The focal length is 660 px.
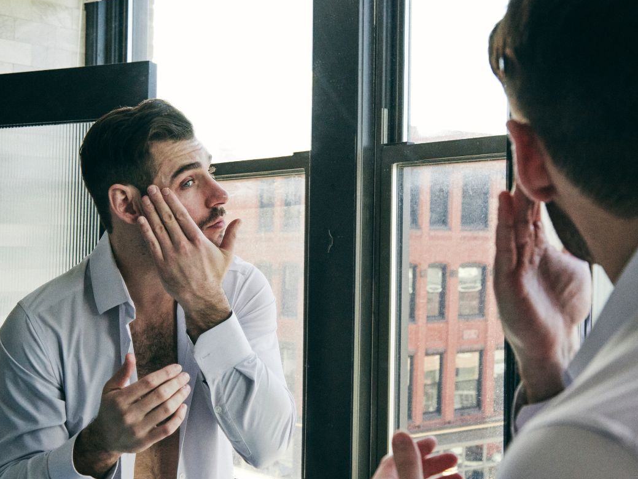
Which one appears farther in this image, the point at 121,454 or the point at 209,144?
the point at 209,144

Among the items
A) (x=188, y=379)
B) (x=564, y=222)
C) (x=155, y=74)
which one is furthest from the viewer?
(x=155, y=74)

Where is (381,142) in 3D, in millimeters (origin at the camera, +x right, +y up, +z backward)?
(132, 207, -1402)

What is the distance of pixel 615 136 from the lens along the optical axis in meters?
0.58

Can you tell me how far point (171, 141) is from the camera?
1372 millimetres

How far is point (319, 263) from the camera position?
144 cm

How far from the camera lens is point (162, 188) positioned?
1.35 metres

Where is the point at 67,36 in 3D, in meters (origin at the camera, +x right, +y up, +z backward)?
(-0.83, 0.67, -2.16)

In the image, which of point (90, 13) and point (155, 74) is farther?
point (90, 13)

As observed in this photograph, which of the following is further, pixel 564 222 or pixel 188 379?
pixel 188 379

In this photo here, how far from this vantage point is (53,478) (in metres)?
1.28

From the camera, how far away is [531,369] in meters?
0.84

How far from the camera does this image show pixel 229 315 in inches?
51.8

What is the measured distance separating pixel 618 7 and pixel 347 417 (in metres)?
1.02

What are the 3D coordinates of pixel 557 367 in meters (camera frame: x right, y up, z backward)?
(0.31, -0.16, -0.84)

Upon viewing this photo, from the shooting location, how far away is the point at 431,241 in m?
1.37

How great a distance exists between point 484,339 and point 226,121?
2.90 ft

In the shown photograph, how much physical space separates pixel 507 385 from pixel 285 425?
1.63 ft

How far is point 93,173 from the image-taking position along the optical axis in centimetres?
149

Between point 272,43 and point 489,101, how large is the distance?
627mm

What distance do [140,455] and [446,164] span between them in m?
0.88

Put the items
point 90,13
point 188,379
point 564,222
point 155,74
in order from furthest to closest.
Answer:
point 90,13 > point 155,74 > point 188,379 > point 564,222

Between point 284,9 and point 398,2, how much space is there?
1.17 feet
